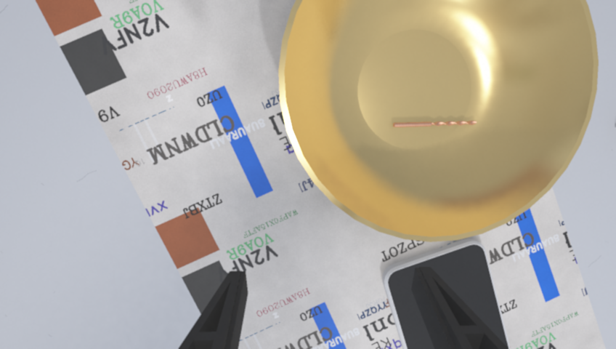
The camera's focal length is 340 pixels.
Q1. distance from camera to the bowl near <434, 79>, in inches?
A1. The distance between the lens and the bowl near <434, 79> is 8.6 inches.

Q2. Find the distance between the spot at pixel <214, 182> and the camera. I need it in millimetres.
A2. From the lens, the spot at pixel <214, 182> is about 219 millimetres away.

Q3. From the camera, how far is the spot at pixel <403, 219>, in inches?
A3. From where the picture was taken, the spot at pixel <403, 219> is about 7.8 inches away.

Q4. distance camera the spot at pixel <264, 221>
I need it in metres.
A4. The spot at pixel <264, 221> has a depth from the camera of 0.225 metres.

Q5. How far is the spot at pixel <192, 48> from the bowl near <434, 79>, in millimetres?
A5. Between the spot at pixel <192, 48> and the bowl near <434, 79>, the distance is 155 millimetres.

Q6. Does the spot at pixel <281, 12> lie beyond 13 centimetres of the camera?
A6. Yep.

